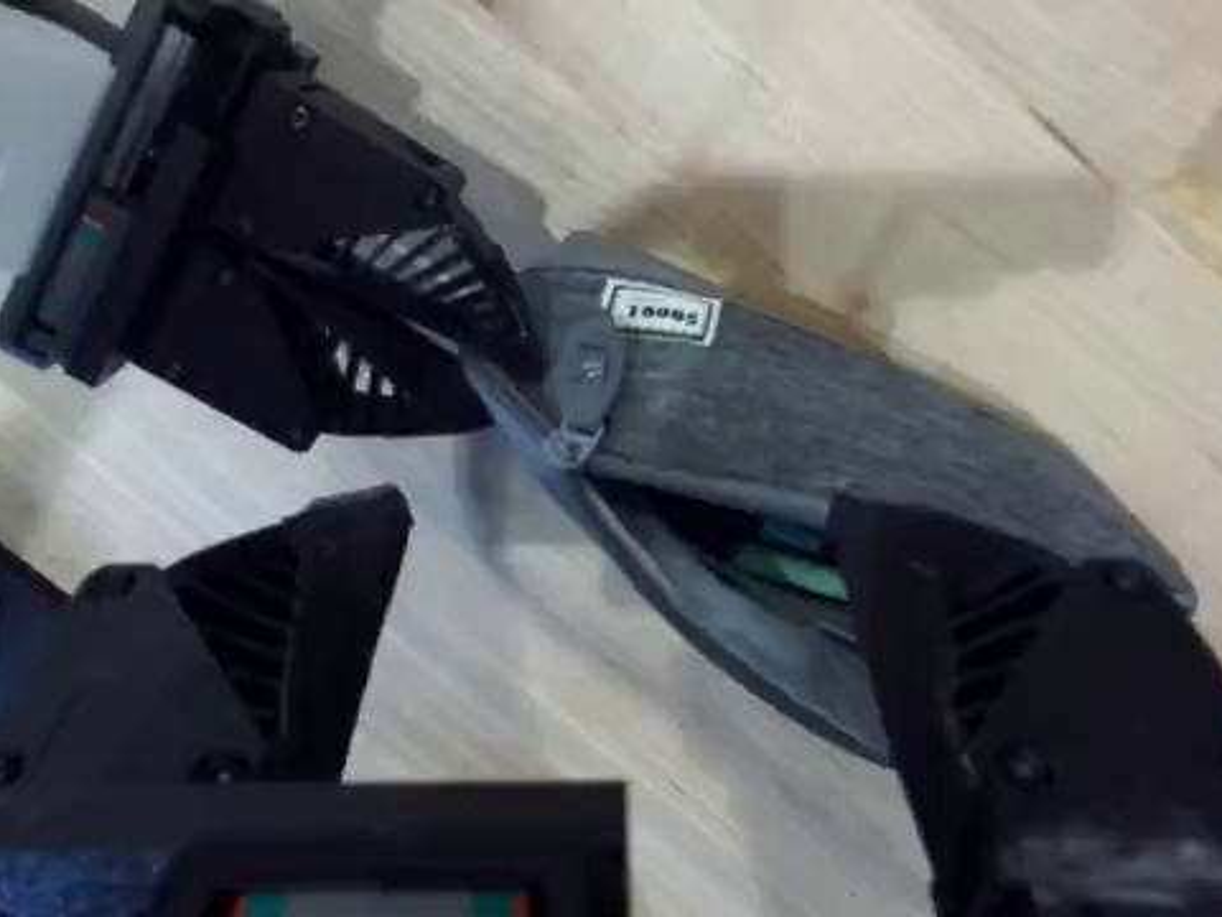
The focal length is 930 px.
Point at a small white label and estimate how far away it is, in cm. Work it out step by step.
Pixel: (660, 314)
Endpoints: (605, 302), (717, 324)
Span in pixels = √((717 - 605)² + (324 - 302)²) = 114 px
Physical span ≈ 3.5 cm
Distance from the camera = focal length × physical span / span in pixels = 930 × 3.5 / 114 = 28.6 cm
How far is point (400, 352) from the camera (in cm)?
26.1
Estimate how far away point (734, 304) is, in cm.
29.5
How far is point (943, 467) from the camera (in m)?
0.267
